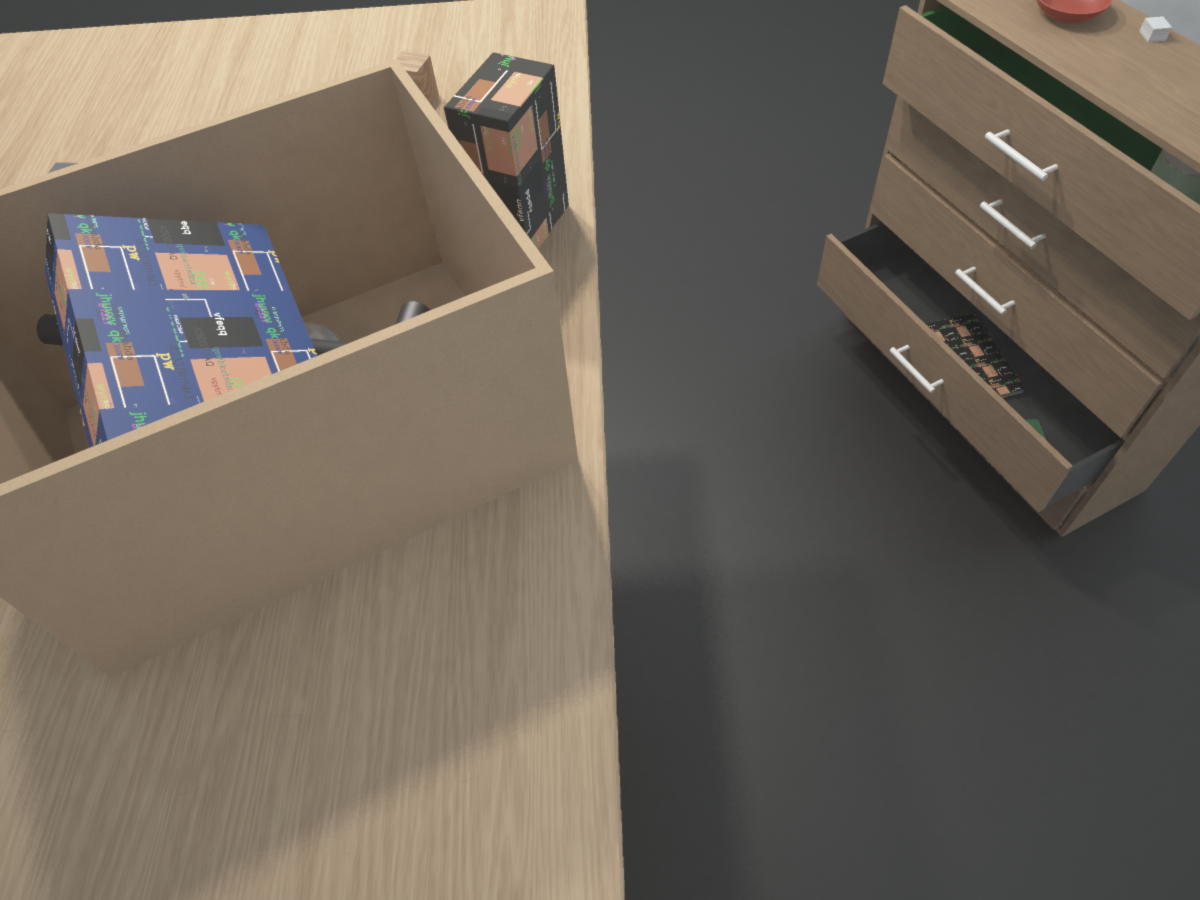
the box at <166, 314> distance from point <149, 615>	21.7 centimetres
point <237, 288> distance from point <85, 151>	58.4 centimetres
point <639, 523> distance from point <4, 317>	120.6 centimetres
